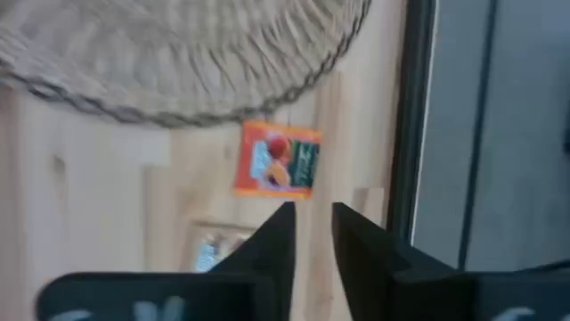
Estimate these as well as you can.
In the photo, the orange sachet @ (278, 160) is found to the left of the gripper.
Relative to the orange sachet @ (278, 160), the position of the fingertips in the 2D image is lower.
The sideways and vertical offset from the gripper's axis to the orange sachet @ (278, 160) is 0.02 metres to the left and 0.03 metres down.
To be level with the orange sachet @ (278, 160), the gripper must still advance 0.15 metres.
